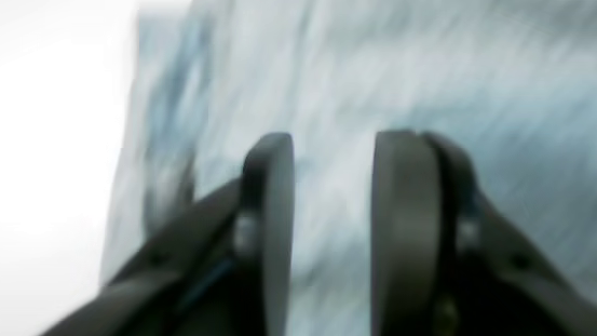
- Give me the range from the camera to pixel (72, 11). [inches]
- roughly 7.3 inches
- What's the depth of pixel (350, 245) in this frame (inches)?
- roughly 7.2 inches
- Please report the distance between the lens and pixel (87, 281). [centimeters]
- roughly 19.0 centimeters
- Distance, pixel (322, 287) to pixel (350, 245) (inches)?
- roughly 0.6 inches
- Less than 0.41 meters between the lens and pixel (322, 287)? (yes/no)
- yes
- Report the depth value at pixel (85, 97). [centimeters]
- roughly 18.7 centimeters
